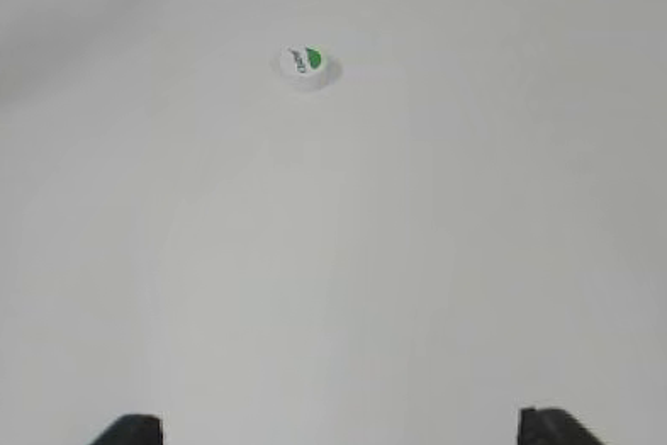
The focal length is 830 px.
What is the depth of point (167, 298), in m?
0.433
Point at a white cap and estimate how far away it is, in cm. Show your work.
Pixel: (304, 67)
Edge pixels: (279, 68), (328, 68)
Span in the image = 328 − 279 = 49 px
Physical span ≈ 3.2 cm
Depth = focal length × physical span ÷ span in the image = 830 × 3.2 ÷ 49 = 54.2 cm
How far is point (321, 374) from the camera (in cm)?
40.8
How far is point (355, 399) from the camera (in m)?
0.400
